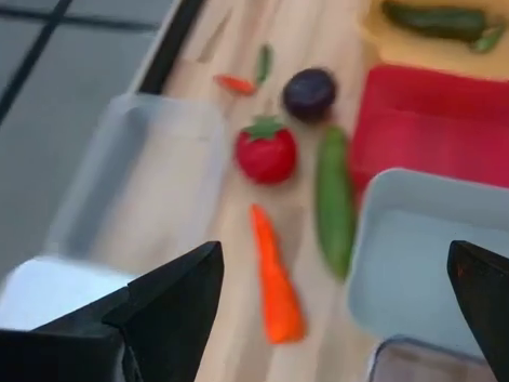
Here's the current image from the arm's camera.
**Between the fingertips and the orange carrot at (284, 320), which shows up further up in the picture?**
the fingertips

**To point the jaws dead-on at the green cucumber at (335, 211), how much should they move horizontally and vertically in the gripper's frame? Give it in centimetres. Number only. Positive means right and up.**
[1.9, -7.1]

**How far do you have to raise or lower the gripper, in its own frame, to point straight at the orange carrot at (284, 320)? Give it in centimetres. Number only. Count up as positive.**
-15.0

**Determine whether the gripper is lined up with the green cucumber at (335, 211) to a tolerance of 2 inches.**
no

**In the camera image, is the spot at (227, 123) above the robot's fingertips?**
yes

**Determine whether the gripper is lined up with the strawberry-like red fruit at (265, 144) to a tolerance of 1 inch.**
no

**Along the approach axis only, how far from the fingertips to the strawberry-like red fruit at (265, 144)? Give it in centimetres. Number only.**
24.5

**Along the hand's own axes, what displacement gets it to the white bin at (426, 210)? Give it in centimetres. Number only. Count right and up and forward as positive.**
[11.2, -7.6, 23.2]

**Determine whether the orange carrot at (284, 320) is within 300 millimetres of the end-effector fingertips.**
yes

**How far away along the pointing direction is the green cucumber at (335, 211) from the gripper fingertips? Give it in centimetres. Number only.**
21.6

